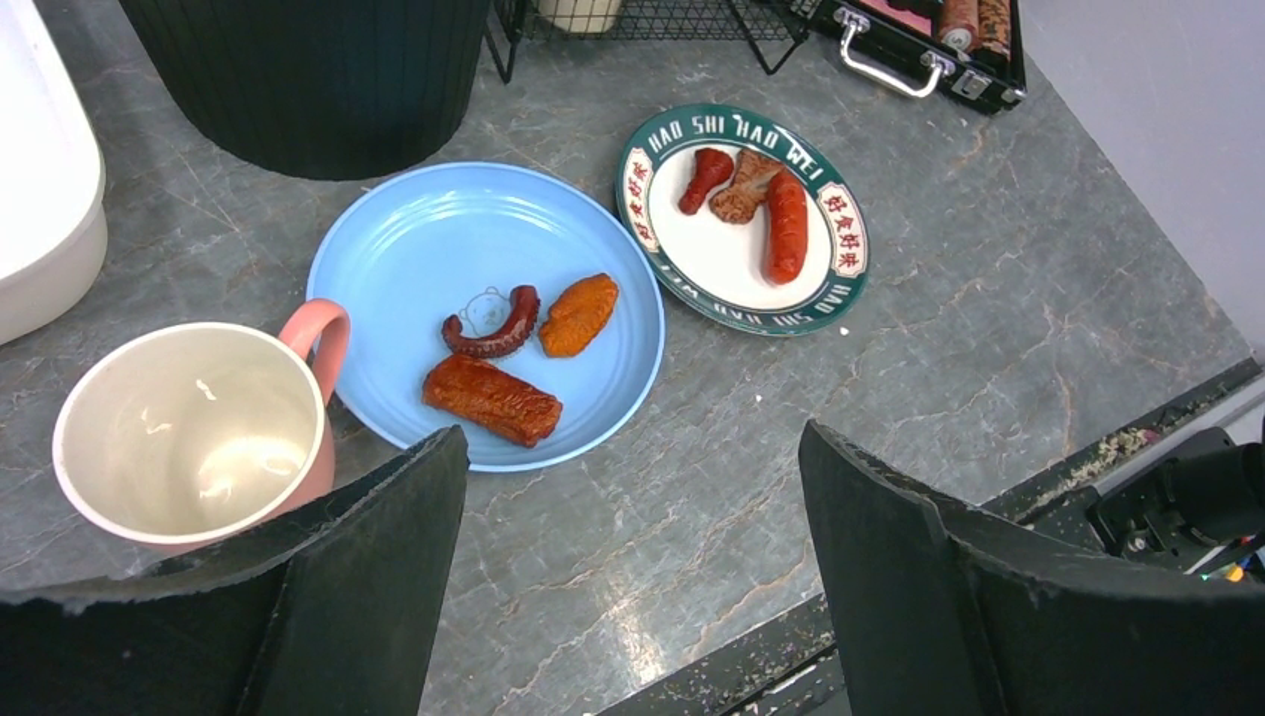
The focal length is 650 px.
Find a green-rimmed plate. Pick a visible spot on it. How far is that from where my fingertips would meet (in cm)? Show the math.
Where the fingertips would meet: at (634, 440), depth ≈ 14.9 cm
Green-rimmed plate: at (704, 252), depth ≈ 45.8 cm
Forward = object depth - fingertip depth = 45.8 - 14.9 = 30.9 cm
Right of the fingertips ≈ 4.6 cm
Down from the fingertips ≈ -9.5 cm
Total distance = √(forward² + right² + down²) = √(30.9² + 4.6² + (-9.5)²) = 32.7 cm
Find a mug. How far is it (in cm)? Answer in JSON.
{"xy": [191, 433], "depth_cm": 27.5}
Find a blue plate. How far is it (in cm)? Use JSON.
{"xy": [467, 230], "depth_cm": 40.3}
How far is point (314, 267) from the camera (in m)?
0.340
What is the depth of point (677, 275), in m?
0.433
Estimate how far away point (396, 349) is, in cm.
35.9
